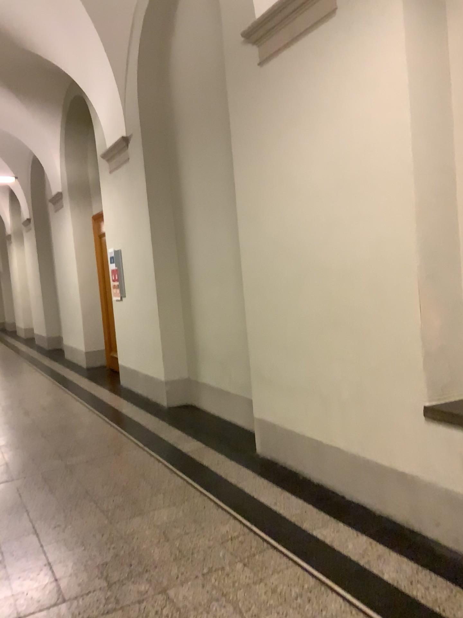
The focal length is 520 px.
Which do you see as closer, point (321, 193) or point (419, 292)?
point (419, 292)

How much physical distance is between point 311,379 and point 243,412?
1487 mm

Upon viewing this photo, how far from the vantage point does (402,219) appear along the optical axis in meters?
2.57

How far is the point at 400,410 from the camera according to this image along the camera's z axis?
8.90 ft

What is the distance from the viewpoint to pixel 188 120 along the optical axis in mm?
4895

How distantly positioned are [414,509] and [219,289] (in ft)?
8.64

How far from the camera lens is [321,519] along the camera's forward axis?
2.90 m

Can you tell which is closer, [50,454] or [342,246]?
[342,246]

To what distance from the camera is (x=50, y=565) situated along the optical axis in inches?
104

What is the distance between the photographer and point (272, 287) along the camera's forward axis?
11.9 feet

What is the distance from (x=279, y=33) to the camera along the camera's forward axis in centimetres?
324

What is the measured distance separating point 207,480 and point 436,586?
5.61ft

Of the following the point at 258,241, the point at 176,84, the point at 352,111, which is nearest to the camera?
the point at 352,111

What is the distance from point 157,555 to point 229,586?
0.48 m

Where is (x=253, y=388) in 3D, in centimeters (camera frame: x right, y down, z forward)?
(18, 68, 403)

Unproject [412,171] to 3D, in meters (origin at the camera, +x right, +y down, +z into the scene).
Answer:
(0.89, -0.64, 2.53)

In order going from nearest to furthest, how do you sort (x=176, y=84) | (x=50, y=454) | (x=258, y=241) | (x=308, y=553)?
(x=308, y=553) → (x=258, y=241) → (x=50, y=454) → (x=176, y=84)

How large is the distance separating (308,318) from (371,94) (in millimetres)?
1363

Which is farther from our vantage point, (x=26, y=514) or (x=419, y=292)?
(x=26, y=514)

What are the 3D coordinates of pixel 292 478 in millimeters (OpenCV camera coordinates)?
(416, 1191, 3494)

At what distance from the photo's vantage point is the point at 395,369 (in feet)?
8.92

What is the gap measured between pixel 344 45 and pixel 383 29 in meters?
0.28

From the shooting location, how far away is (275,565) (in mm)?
2490
